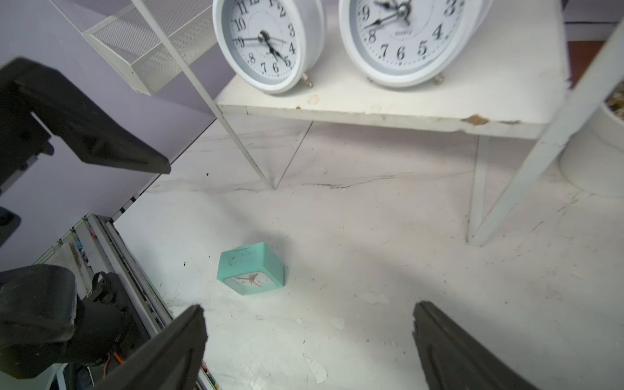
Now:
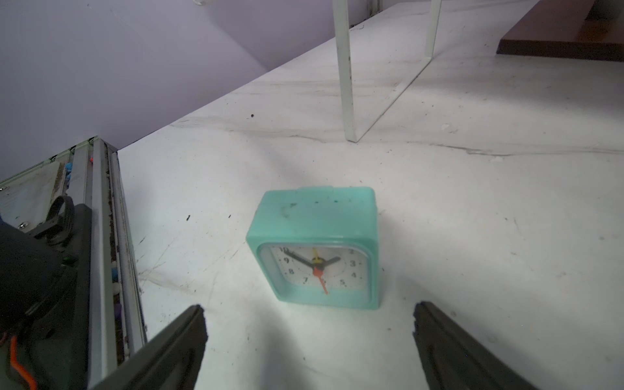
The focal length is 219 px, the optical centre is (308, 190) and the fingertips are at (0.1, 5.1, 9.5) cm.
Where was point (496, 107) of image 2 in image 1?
[350, 149]
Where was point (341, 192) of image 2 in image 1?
[251, 247]
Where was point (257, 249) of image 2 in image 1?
[222, 280]
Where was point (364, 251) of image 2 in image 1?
[264, 272]
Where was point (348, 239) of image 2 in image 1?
[255, 270]
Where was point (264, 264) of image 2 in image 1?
[228, 285]
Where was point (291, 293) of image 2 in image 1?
[246, 291]
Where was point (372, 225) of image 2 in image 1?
[264, 261]
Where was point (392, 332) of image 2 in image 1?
[290, 294]
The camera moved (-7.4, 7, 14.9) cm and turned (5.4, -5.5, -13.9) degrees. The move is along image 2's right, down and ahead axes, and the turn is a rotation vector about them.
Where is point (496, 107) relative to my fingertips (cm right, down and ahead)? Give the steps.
Same point in image 1: (350, 149)
Lens distortion: small
Corrected for the turn = (350, 149) rotated by (-5.4, 5.5, 13.9) degrees = (378, 183)
Disparity in x = 378 - 496 = -118 px
Pixels from centre = 378 - 308 = 70 px
Depth = (focal length · move right - pixels from centre · move ahead) / disparity = (219 · (-7.4) - 70 · 14.9) / (-118) = (-1620.6 - 1043) / (-118) = -2663.6 / (-118) = 22.6 cm
Right of the camera ≈ 19.5 cm
Down from the camera ≈ -8.0 cm
Offset = (right, down, depth) - fingertips = (19.5, -8.0, 22.6) - (0.1, 5.1, 9.5) = (19.4, -13.1, 13.1) cm
Between the fingers? no
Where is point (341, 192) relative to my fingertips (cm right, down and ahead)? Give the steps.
Same point in image 1: (251, 247)
Lens distortion: small
Corrected for the turn = (251, 247) rotated by (-5.4, 5.5, 13.9) degrees = (257, 255)
Disparity in x = 257 - 341 = -84 px
Pixels from centre = 257 - 308 = -51 px
Depth = (focal length · move right - pixels from centre · move ahead) / disparity = (219 · (-7.4) - (-51) · 14.9) / (-84) = (-1620.6 - (-759.9)) / (-84) = -860.7 / (-84) = 10.2 cm
Right of the camera = (x - centre x) · depth / focal length = (341 - 308) · 10.2 / 219 = 1.5 cm
Down from the camera = (y - centre y) · depth / focal length = (192 - 190) · 10.2 / 219 = 0.1 cm
Offset = (right, down, depth) - fingertips = (1.5, 0.1, 10.2) - (0.1, 5.1, 9.5) = (1.4, -5.0, 0.7) cm
Between the fingers? no
